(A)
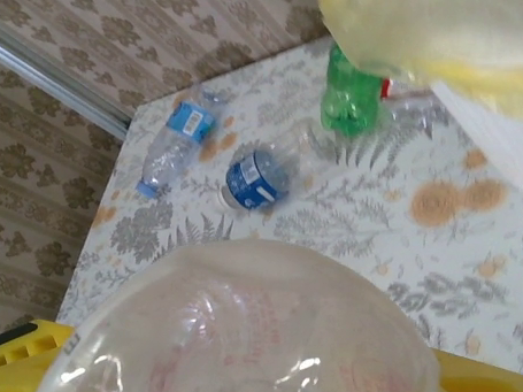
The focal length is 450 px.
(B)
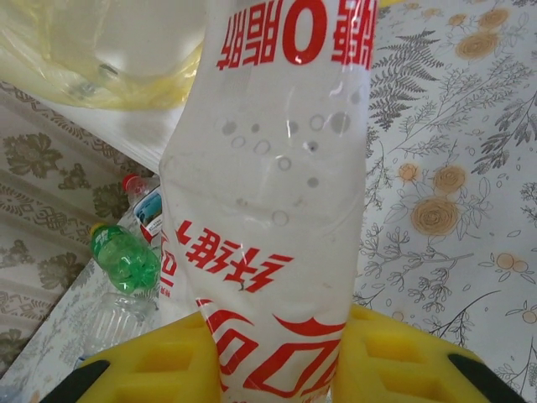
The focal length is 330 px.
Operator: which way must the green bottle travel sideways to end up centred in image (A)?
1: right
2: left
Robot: 2
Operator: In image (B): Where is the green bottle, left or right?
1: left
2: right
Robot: 1
